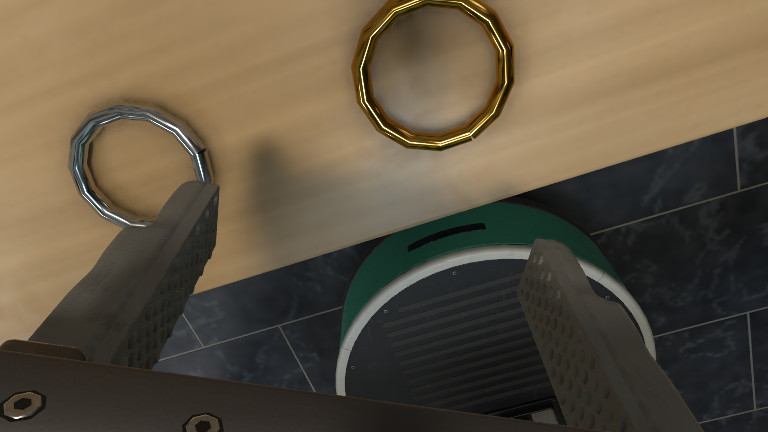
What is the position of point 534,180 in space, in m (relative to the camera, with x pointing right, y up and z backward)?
(0.069, 0.016, -0.257)

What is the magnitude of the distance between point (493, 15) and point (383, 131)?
6.3 cm

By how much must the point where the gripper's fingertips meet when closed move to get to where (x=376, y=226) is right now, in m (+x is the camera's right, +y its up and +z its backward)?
(-0.001, 0.002, -0.103)

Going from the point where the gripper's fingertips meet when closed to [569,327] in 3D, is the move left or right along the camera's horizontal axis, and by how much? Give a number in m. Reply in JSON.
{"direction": "right", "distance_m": 0.046}

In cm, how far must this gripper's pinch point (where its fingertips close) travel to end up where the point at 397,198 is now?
9.8

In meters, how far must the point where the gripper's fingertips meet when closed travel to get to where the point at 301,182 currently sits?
0.102

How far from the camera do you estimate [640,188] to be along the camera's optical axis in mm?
1134

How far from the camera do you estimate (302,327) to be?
1.294 meters

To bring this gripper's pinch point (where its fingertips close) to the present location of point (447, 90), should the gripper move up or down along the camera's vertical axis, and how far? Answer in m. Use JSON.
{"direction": "up", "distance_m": 0.060}

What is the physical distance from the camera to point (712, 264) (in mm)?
1216

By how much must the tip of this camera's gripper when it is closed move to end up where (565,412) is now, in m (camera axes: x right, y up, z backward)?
(0.044, -0.037, 0.036)

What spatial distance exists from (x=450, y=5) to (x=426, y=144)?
5.6 cm

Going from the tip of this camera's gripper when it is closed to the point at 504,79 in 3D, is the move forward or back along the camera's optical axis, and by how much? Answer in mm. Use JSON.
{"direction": "forward", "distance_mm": 64}

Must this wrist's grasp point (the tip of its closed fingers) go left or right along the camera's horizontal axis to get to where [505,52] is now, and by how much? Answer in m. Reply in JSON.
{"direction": "right", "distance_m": 0.050}

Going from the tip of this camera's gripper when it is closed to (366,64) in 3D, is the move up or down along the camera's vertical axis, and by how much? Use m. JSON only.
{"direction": "up", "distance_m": 0.068}

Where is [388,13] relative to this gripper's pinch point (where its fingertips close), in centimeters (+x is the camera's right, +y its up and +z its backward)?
(0.4, 8.5, -5.2)

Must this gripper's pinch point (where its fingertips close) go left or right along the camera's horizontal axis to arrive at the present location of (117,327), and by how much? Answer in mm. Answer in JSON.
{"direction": "left", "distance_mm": 44}

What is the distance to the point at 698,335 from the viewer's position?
51.31 inches

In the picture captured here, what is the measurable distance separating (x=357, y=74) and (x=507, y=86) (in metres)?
0.061

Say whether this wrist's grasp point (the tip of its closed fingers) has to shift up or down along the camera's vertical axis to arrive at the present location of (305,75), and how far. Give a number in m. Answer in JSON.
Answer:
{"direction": "up", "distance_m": 0.066}
